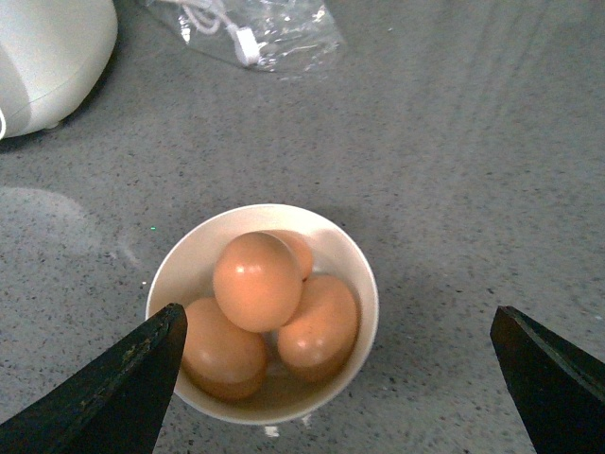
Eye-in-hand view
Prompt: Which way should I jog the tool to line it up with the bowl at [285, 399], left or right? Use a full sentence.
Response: With the gripper as reference, the bowl at [285, 399] sits to the left.

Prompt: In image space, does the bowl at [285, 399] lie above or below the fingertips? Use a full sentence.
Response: In the image, the bowl at [285, 399] is below the fingertips.

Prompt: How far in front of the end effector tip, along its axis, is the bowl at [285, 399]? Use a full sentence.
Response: Depth-wise, along the approach, the bowl at [285, 399] lies in front of the fingers by 4.1cm.

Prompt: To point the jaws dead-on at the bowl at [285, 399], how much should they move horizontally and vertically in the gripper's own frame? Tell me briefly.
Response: It's 1.7cm left and 9.2cm down.

